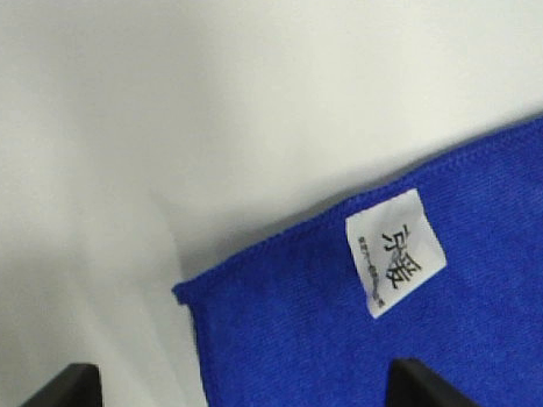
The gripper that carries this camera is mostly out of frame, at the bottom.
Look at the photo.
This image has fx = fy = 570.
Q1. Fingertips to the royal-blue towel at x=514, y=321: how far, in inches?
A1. Roughly 4.5 inches.

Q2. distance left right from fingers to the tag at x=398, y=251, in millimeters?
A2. Right: 48 millimeters.

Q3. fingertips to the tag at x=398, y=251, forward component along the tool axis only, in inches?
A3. Roughly 2.4 inches.

